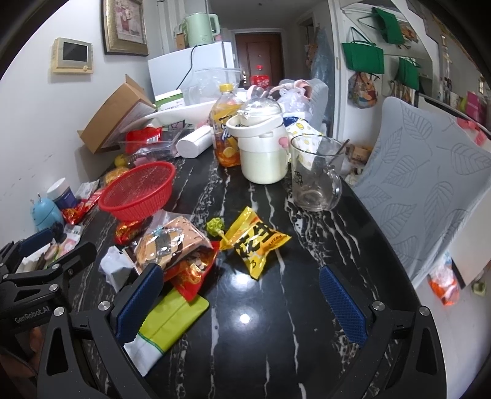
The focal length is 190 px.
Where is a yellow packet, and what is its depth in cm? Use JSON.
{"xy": [253, 240], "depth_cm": 23.4}
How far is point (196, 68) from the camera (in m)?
0.837
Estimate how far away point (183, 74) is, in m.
0.846
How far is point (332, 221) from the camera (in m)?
0.282
